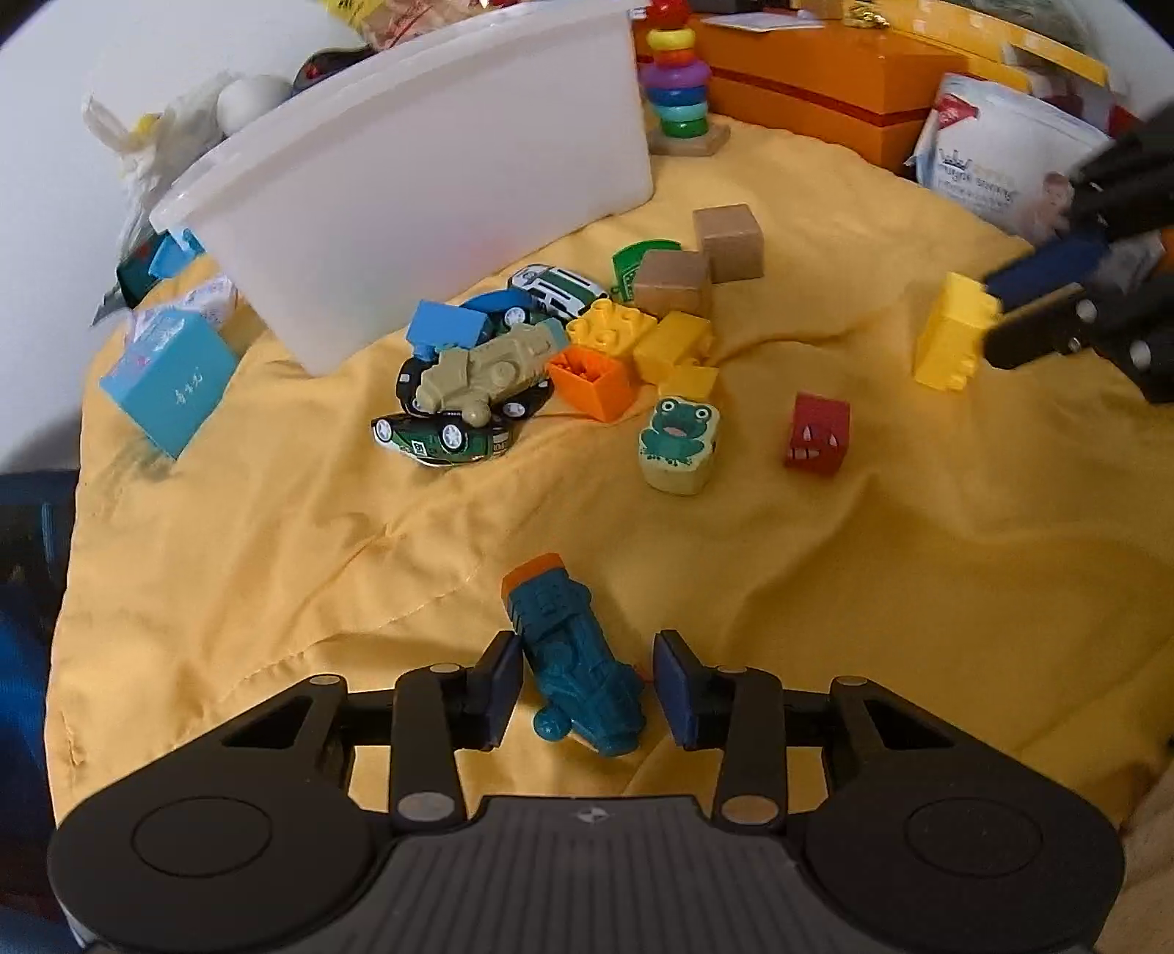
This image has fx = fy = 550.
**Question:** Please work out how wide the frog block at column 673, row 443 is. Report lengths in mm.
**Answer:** It's about 27 millimeters across.

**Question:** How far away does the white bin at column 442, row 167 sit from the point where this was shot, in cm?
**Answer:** Looks like 22.1 centimeters.

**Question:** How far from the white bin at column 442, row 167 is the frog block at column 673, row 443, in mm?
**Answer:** The distance is about 181 millimeters.

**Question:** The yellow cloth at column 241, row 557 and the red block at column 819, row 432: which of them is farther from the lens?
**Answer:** I'd go with the yellow cloth.

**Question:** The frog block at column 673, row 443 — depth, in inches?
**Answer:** The frog block at column 673, row 443 sits about 7.3 inches away.

